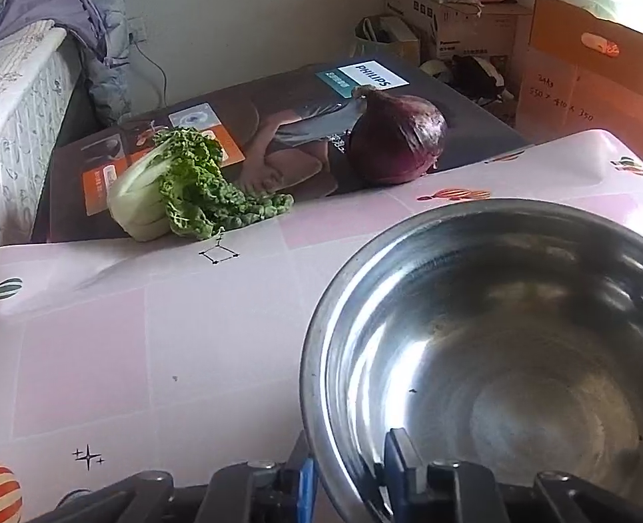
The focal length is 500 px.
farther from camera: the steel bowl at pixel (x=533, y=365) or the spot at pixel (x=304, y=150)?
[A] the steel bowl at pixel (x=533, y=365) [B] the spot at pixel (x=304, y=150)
B
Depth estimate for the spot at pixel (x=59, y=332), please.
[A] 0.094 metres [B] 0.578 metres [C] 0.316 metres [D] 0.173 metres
C
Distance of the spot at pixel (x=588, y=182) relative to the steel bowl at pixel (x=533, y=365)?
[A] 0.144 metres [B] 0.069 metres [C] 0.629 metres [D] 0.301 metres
D
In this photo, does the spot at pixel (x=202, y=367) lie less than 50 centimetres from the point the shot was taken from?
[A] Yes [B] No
A
